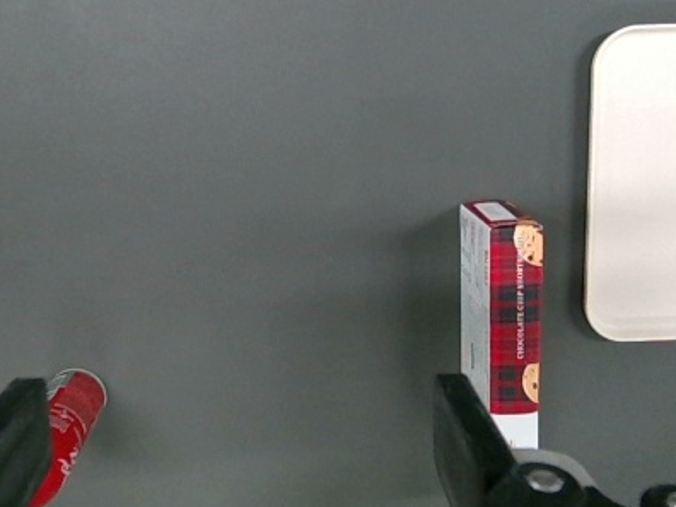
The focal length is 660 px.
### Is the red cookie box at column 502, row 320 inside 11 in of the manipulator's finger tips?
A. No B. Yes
A. No

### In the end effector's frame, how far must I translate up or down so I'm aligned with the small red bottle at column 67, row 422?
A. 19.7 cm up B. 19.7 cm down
B. 19.7 cm down

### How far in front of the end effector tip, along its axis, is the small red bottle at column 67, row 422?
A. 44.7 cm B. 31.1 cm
B. 31.1 cm

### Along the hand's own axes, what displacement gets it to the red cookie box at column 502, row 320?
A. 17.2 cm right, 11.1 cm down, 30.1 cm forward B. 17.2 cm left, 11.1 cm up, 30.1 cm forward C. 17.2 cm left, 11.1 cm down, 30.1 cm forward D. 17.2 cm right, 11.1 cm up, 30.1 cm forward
A. 17.2 cm right, 11.1 cm down, 30.1 cm forward

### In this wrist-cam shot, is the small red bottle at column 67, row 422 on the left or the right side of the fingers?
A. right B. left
B. left

